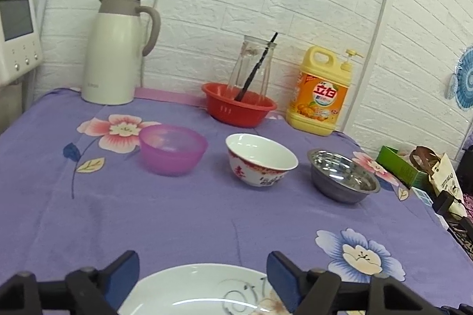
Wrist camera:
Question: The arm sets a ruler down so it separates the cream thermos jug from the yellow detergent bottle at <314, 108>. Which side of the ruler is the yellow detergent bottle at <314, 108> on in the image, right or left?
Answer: Right

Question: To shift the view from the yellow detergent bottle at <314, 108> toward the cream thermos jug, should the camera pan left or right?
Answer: Left

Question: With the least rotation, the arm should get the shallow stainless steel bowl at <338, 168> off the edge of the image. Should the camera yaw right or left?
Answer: Left

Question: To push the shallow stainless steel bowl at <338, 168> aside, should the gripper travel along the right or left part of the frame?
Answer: Right

